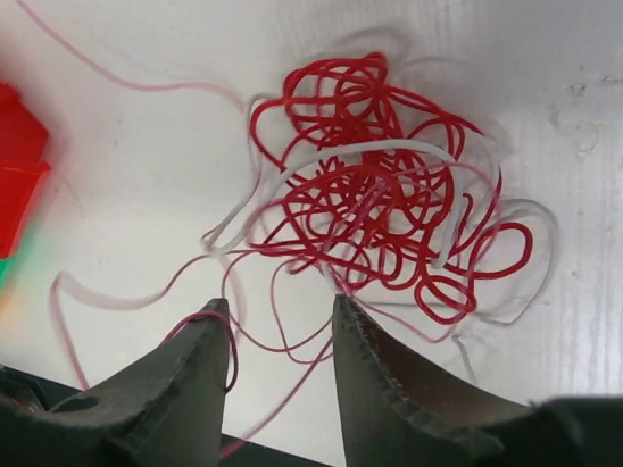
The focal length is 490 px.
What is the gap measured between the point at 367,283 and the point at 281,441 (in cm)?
19.2

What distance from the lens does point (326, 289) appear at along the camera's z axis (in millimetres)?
273

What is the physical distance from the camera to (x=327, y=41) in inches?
7.94

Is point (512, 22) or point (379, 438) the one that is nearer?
point (379, 438)

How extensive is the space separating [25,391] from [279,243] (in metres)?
0.51

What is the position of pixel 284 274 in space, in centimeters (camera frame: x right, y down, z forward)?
(-1.7, 2.3, 28.1)

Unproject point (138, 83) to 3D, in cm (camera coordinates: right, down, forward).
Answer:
(-9.4, -8.1, 25.7)

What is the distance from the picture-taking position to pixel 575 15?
0.16 metres

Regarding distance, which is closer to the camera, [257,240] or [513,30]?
[513,30]

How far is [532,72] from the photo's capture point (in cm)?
17.6

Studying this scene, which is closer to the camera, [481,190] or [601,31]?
[601,31]

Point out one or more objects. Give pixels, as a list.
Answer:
- white cable (383, 146)

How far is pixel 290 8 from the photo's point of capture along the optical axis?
20.2 cm

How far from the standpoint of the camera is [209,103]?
0.797ft

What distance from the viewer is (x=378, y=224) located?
0.22m

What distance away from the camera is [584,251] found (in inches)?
7.88

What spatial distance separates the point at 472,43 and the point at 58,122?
25.0cm

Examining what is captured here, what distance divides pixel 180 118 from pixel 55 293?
0.26 meters
